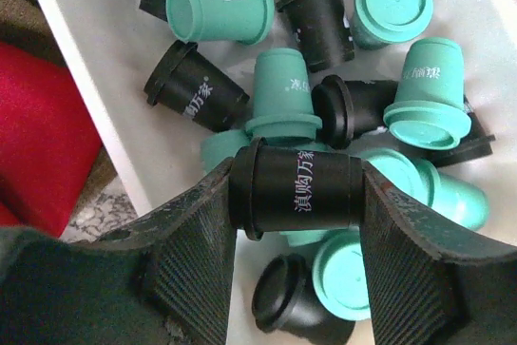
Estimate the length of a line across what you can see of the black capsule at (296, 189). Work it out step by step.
Real size ≈ 2.8 cm
Edges: (296, 149), (296, 230)
Size in the image = 230 - 149 = 81 px
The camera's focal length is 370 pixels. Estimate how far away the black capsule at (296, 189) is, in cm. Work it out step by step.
Depth = focal length · real size / size in the image = 370 · 2.8 / 81 = 12.8 cm
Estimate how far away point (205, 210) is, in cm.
9.2
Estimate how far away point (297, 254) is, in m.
0.182
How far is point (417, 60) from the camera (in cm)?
16.5
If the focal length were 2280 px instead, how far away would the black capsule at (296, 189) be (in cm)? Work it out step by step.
Depth = focal length · real size / size in the image = 2280 · 2.8 / 81 = 78.8 cm
